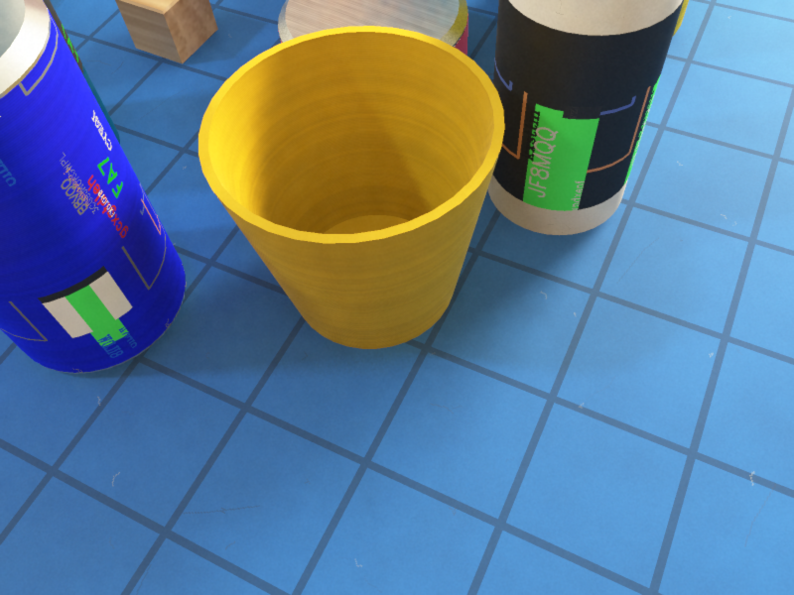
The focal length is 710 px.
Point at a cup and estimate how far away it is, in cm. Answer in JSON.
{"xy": [354, 171], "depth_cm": 27.2}
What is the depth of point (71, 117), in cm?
19.1
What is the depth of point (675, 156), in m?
0.302
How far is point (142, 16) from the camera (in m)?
0.339
